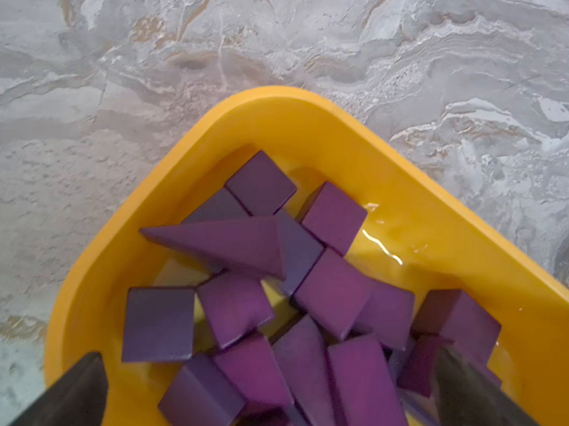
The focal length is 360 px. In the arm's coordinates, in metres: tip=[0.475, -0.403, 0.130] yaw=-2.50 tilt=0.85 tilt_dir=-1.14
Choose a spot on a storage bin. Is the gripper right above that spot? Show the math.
Storage bin: at (273, 102)
Where the gripper would land: (232, 339)
Offset right in the image: about 0.011 m
Offset up in the image: about 0.100 m
Image right, in the arm's axes = (cos(yaw), sin(yaw)) = (cos(-2.50), sin(-2.50)) = (-0.801, -0.598)
Image up, in the arm's axes = (-sin(yaw), cos(yaw)) = (0.598, -0.801)
Move = offset right * image right + offset up * image up = 0.011 * (-0.801, -0.598) + 0.100 * (0.598, -0.801) = (0.051, -0.087) m
Goal = tip + move = (0.475, -0.403) + (0.051, -0.087) = (0.526, -0.490) m
Distance to move = sqrt(0.051^2 + (-0.087)^2) = 0.101 m
Lined up (within 0.02 m)? 0.101 >= 0.02, so no
